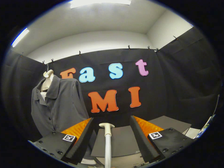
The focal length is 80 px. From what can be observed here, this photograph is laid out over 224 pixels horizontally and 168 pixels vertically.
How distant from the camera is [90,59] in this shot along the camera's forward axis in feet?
3.574

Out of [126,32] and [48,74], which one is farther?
[126,32]

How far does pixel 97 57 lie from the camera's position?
1.100m

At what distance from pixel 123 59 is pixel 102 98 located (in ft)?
2.424

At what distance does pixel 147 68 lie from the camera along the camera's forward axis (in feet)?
3.567

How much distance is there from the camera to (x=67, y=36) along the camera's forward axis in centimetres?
168.6

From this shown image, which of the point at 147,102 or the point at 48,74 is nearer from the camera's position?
the point at 48,74

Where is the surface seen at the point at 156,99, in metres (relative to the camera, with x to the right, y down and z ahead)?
(0.672, 0.262, 0.995)

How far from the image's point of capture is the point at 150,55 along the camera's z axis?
1.152m

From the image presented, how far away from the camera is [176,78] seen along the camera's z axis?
847 millimetres

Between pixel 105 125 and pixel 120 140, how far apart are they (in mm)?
173

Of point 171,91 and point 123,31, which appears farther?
point 123,31

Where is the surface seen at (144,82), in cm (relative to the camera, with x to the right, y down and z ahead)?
(46.9, -2.1, 104.4)

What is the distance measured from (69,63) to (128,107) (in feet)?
3.928

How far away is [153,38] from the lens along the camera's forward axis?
1.701 metres

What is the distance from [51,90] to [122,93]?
0.838 metres

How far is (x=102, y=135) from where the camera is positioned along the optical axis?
0.378m
